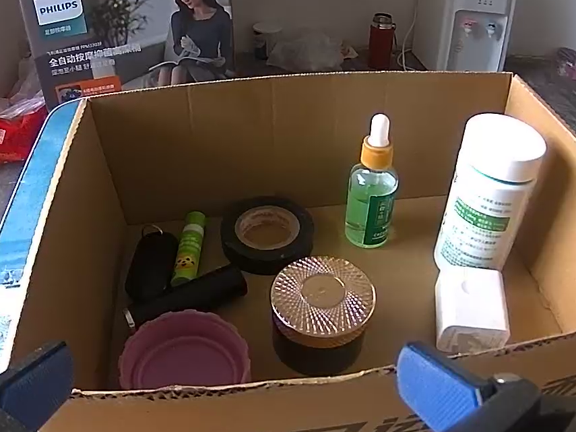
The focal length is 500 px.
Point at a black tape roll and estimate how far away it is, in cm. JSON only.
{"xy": [267, 234], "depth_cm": 35.0}
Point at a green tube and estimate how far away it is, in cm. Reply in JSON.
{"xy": [190, 248], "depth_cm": 34.4}
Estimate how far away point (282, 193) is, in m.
0.388
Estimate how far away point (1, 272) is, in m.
0.363
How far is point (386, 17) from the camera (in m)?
1.540
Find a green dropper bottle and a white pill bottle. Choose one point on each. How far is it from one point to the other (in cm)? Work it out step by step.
Green dropper bottle: pixel (372, 187), depth ≈ 30.9 cm
White pill bottle: pixel (488, 194), depth ≈ 24.6 cm
Difference across the image ≈ 5.0 cm
Depth difference = 30.9 - 24.6 = 6.3 cm
Straight-line distance = √(difference across the image² + depth difference²) = √(5.0² + 6.3²) = 8.0 cm
